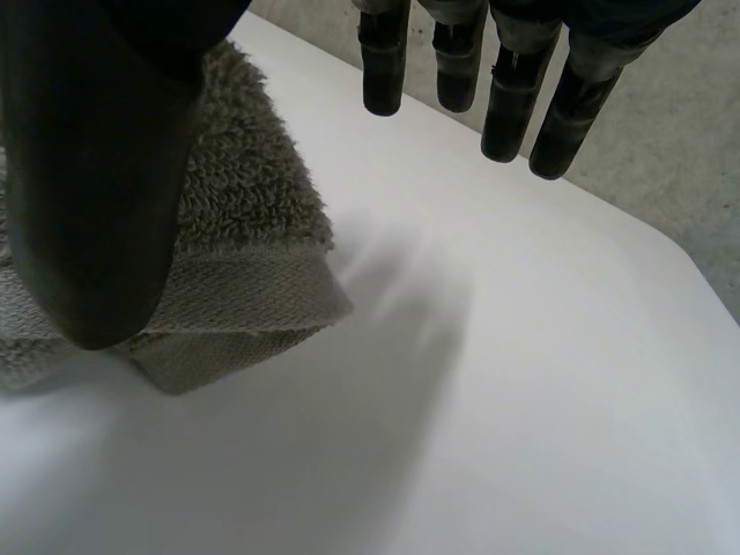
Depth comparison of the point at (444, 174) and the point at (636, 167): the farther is the point at (636, 167).
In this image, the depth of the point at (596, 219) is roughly 53.4cm.
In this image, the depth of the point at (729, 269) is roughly 62.3cm.
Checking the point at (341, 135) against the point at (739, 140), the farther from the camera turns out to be the point at (739, 140).
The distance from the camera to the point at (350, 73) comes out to 59.9cm.
